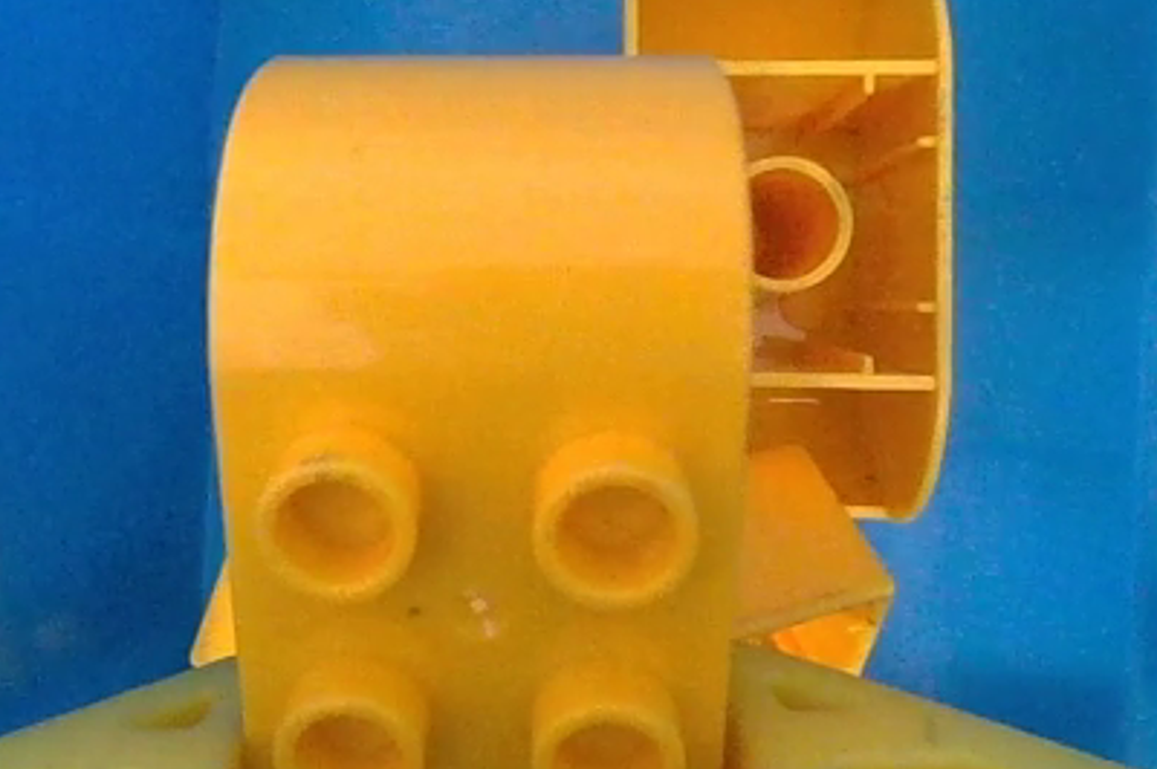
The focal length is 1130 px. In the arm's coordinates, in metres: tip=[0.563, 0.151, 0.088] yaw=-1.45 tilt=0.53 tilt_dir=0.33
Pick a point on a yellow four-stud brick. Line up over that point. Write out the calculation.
Yellow four-stud brick: at (478, 452)
Where the gripper would land: (493, 703)
Offset right in the picture ≈ 0.003 m
Offset up in the picture ≈ 0.023 m
Picture right, in the arm's axes = (cos(yaw), sin(yaw)) = (cos(-1.45), sin(-1.45)) = (0.121, -0.993)
Picture up, in the arm's axes = (-sin(yaw), cos(yaw)) = (0.993, 0.121)
Move = offset right · picture right + offset up · picture up = 0.003 · (0.121, -0.993) + 0.023 · (0.993, 0.121) = (0.023, 0.000) m
Target = tip + move = (0.563, 0.151) + (0.023, 0.000) = (0.586, 0.151) m
Length of the move = √(0.023² + 0.000²) = 0.023 m
Already lined up (within 0.02 m)? 0.023 ≥ 0.02, so no
